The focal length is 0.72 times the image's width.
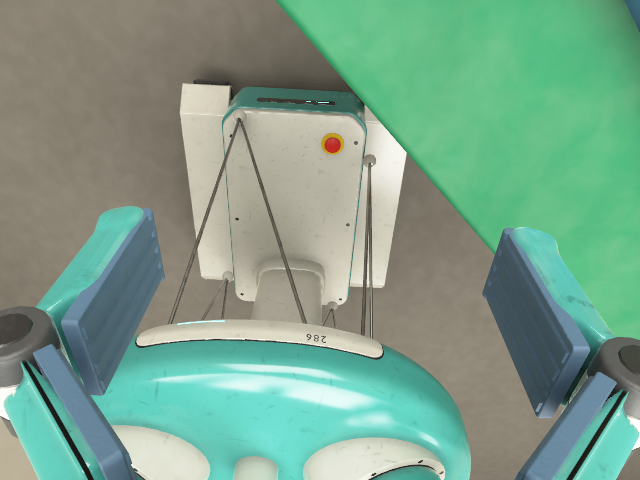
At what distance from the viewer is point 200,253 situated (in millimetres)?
1225

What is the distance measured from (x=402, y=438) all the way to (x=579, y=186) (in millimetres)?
312

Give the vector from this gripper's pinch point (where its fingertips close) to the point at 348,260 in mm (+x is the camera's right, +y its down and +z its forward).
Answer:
(68, 47, 1009)

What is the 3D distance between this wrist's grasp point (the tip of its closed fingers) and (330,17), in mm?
254

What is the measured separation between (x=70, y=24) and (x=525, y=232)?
1.212m

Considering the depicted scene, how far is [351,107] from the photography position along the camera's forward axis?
38.04 inches

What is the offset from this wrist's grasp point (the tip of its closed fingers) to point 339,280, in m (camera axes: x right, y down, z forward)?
(0.048, 0.099, 1.047)

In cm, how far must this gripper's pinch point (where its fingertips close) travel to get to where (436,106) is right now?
27.1

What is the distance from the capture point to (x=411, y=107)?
0.369 metres

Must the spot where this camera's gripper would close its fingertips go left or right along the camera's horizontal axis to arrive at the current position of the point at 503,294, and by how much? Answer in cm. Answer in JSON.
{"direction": "right", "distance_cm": 4.8}

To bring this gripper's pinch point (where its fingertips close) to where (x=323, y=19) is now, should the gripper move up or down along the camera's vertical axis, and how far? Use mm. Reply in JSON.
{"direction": "up", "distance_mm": 161}

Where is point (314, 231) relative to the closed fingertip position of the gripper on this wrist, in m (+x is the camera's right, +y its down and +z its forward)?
(-0.015, -0.023, 0.962)

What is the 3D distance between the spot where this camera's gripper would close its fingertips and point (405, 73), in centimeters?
26.1

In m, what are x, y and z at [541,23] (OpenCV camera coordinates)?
(0.157, -0.154, 0.332)

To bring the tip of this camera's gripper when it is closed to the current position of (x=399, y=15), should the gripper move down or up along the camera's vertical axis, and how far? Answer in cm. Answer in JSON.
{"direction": "up", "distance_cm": 16.2}

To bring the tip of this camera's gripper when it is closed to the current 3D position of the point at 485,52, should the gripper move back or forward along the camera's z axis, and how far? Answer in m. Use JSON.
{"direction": "forward", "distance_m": 0.208}

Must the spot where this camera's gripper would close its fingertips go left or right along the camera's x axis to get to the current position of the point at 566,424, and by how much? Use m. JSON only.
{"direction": "right", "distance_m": 0.040}

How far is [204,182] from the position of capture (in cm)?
110.2

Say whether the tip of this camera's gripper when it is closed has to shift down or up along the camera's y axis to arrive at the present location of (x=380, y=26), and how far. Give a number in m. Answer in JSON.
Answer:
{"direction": "up", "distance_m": 0.156}

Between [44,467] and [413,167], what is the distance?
121.7cm
